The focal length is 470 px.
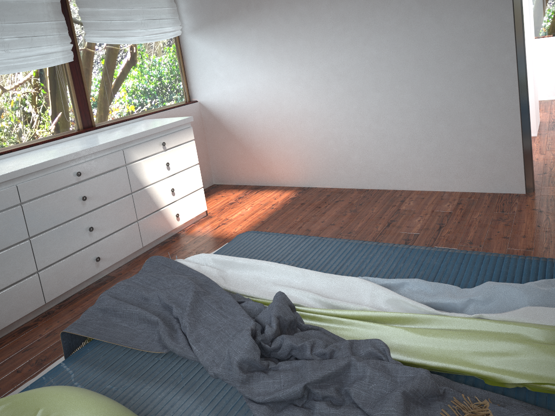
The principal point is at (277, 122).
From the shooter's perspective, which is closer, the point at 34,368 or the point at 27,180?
the point at 34,368

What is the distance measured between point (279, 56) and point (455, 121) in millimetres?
1640

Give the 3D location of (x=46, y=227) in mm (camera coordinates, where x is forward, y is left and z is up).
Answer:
(2841, 1385, -631)

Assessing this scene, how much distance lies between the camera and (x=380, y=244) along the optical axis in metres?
2.38

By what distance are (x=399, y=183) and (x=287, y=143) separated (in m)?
1.11

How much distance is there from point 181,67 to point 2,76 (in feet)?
6.05

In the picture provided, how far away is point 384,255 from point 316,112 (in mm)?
2156

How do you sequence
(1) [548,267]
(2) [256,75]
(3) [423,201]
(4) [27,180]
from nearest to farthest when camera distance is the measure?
(1) [548,267] < (4) [27,180] < (3) [423,201] < (2) [256,75]

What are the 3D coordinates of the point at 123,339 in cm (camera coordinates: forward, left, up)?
(170, 55, -78)

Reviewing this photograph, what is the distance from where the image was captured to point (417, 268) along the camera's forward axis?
2.09 m

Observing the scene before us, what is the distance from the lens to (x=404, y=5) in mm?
3688

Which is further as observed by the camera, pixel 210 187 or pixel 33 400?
pixel 210 187

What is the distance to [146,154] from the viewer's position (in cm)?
353

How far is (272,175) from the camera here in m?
4.68

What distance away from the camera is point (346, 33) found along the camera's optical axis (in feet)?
13.1

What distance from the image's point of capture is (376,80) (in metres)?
3.93

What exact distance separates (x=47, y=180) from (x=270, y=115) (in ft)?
7.14

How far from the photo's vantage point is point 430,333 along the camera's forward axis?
4.96 feet

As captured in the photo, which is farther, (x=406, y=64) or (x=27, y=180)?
(x=406, y=64)

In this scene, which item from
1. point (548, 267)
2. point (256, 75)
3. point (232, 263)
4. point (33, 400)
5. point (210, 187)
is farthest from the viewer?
point (210, 187)

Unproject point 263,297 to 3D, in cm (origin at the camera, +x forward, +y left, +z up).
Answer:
(193, 6, -71)

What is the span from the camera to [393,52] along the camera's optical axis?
3810 mm

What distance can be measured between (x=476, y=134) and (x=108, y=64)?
311cm
